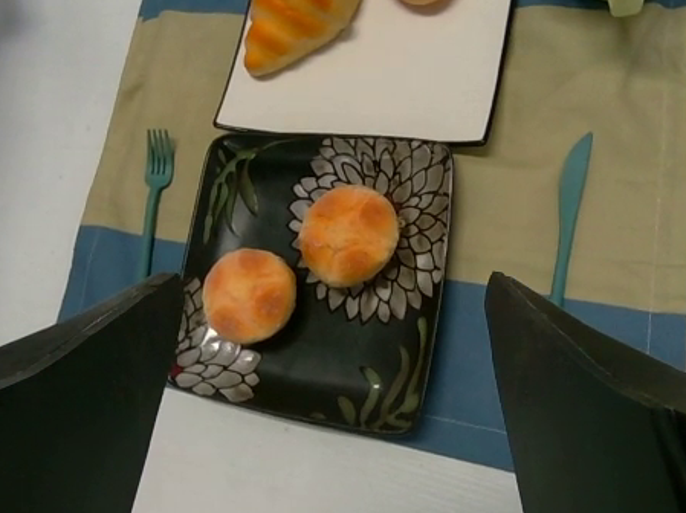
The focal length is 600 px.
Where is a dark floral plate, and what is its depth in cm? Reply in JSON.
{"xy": [349, 359], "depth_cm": 39.4}
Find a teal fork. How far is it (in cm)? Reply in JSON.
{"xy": [159, 174], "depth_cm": 49.6}
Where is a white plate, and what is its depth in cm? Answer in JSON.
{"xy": [407, 72], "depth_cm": 43.0}
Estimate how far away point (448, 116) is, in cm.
40.3
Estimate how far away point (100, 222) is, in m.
0.509
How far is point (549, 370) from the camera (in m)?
0.106
